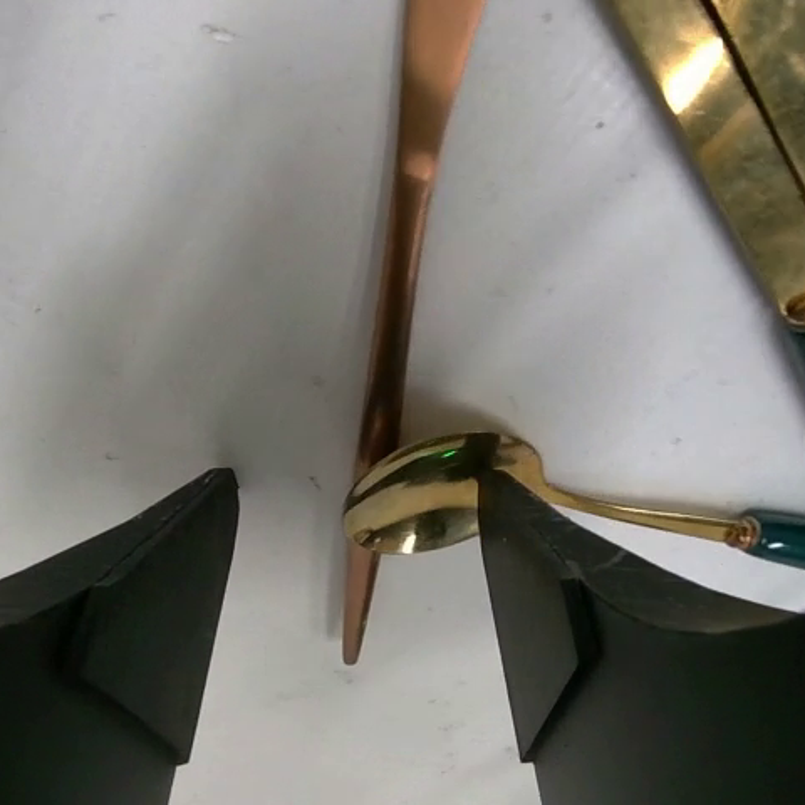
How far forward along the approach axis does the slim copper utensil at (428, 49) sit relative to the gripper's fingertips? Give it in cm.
1.9
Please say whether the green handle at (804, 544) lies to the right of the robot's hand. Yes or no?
yes
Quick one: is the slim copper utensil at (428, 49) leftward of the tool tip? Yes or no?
no
